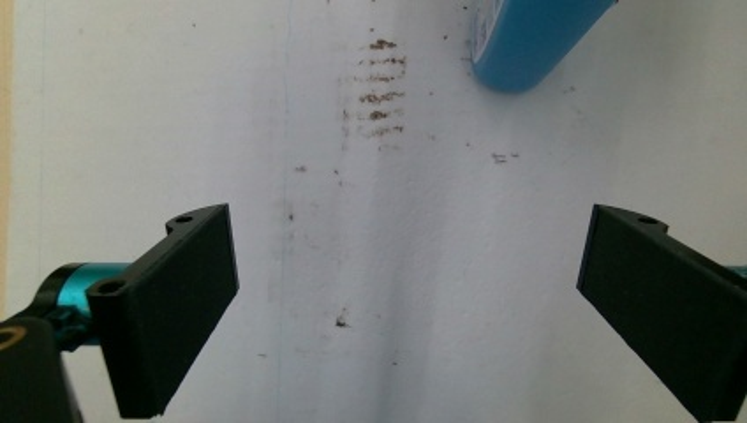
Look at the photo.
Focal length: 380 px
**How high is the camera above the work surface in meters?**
0.244 m

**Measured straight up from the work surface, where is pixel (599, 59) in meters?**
0.000 m

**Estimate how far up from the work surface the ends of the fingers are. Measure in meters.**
0.130 m

